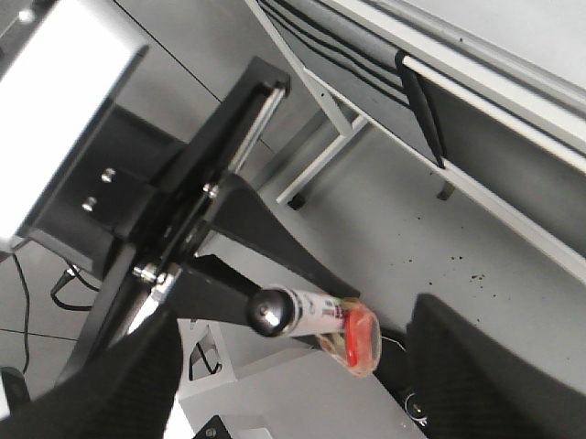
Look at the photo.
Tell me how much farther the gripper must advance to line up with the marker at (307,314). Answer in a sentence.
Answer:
The axial distance from the jaws to the marker at (307,314) is 1.4 inches.
